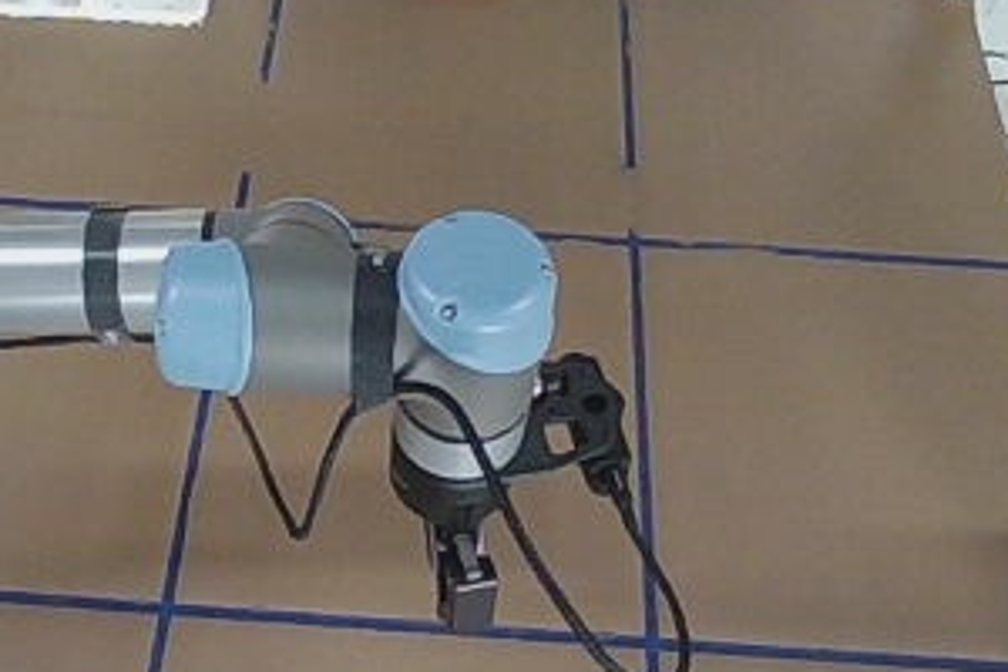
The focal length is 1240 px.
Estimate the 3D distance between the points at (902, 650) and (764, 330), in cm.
31.1
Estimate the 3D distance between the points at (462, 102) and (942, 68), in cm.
53.5
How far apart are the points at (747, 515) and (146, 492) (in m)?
0.522
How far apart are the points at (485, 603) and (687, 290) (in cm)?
54.5
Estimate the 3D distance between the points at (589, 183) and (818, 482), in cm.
37.6
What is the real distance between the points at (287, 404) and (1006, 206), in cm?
75.7
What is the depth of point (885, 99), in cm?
135.2
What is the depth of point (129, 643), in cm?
100.7
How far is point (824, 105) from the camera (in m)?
1.346
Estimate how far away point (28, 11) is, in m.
1.413
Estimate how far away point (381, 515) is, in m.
1.067
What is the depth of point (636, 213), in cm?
126.1
